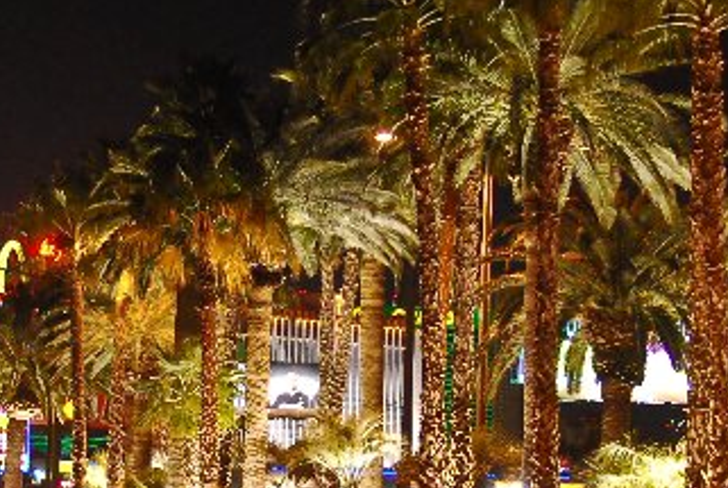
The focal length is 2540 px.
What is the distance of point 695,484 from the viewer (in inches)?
1860

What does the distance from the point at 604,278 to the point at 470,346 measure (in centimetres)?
1403

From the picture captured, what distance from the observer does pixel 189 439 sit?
72276 mm

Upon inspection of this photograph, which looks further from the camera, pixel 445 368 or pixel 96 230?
pixel 96 230

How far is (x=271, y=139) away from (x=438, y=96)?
11423 millimetres

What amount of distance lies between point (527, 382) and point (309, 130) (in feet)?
61.8

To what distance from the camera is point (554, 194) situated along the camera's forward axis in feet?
155

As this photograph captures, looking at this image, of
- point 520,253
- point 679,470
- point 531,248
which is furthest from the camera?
point 520,253

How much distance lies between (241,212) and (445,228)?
575 centimetres

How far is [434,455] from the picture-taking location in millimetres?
52124

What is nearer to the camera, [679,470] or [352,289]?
[679,470]

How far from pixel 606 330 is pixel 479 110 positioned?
11974 millimetres

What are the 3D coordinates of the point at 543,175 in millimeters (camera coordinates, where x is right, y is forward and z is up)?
(3312, 47048, 1257)

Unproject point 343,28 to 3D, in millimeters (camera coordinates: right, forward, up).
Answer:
(-459, 57121, 4835)

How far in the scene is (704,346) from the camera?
4622 centimetres

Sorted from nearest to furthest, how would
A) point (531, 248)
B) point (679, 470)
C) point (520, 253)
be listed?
point (531, 248), point (679, 470), point (520, 253)

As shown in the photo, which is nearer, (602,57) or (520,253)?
(602,57)

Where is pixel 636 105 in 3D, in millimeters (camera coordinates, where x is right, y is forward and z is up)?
(5904, 55247, 3001)

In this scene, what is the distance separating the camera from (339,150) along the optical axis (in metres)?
69.2

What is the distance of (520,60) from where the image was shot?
53.6 m

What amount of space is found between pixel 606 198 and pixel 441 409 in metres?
7.58

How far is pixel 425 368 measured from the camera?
54.7 m

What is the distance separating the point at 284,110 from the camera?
222 feet
